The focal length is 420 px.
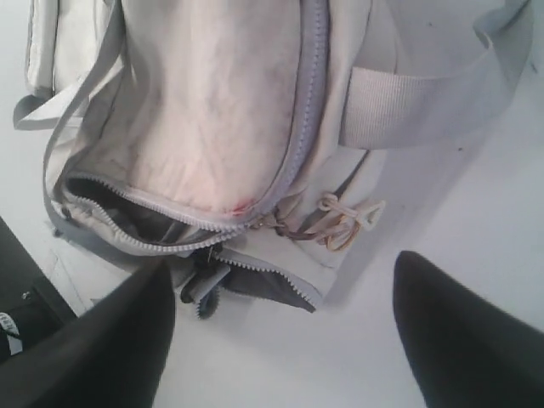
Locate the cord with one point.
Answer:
(352, 213)

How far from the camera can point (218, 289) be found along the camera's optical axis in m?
0.35

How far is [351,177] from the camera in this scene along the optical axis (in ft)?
0.85

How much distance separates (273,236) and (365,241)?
0.07 m

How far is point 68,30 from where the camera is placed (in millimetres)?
405

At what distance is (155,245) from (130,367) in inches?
6.23

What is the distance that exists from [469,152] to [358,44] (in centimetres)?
10.1

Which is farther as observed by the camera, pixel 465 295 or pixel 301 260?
pixel 301 260

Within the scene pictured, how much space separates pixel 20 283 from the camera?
1.699 ft

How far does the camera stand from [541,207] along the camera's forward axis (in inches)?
9.20

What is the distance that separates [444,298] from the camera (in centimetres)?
8.9

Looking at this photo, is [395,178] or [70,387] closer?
[70,387]

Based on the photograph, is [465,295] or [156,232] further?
[156,232]

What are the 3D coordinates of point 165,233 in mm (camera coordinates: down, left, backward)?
(31, 66, -261)

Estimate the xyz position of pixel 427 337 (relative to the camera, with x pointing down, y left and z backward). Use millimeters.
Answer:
(35, -36, -97)

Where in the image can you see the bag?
(212,127)

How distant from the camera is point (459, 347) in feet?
0.27

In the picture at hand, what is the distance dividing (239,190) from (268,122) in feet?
0.13

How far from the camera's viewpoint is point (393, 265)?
0.28m
